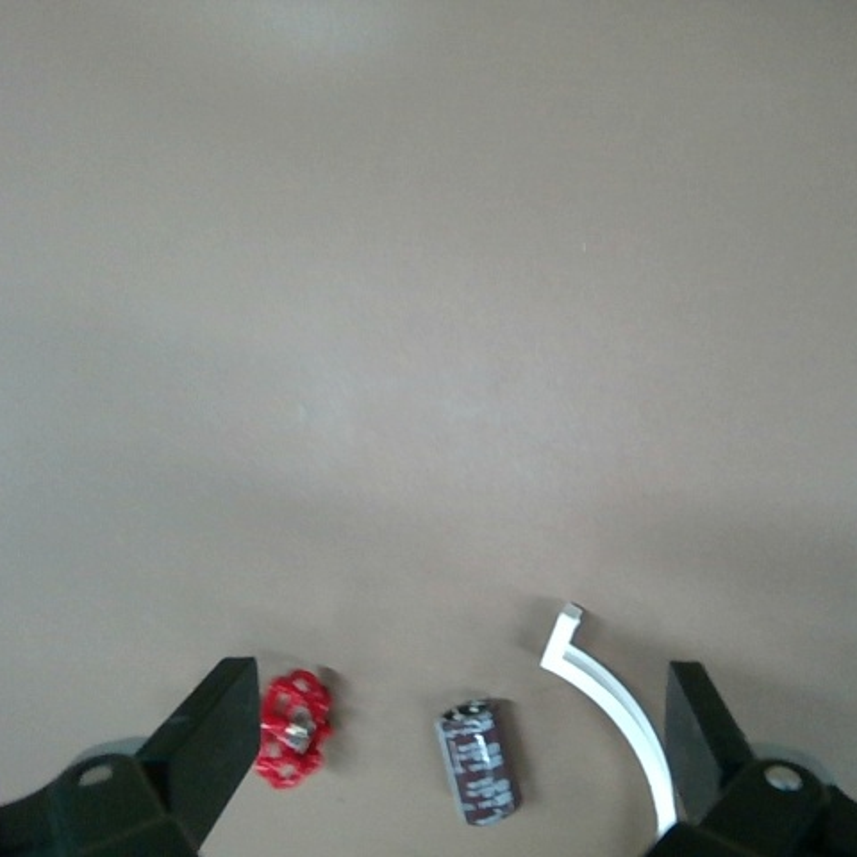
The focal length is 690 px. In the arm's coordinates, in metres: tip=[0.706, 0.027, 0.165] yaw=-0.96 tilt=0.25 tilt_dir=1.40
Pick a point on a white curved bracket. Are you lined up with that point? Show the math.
White curved bracket: at (568, 661)
Spot straight below the gripper: (549, 597)
Error right in the image ≈ 0.009 m
Error up in the image ≈ -0.025 m
Image right, in the arm's axes = (cos(yaw), sin(yaw)) = (cos(-0.96), sin(-0.96)) = (0.574, -0.819)
Image up, in the arm's axes = (-sin(yaw), cos(yaw)) = (0.819, 0.574)
Move = error right × image right + error up × image up = 0.009 × (0.574, -0.819) + (-0.025) × (0.819, 0.574) = (-0.015, -0.022) m
New position = tip + move = (0.706, 0.027) + (-0.015, -0.022) = (0.691, 0.005) m
Distance to move = √((-0.015)² + (-0.022)²) = 0.027 m
Lined up (within 0.02 m)? 0.027 ≥ 0.02, so no
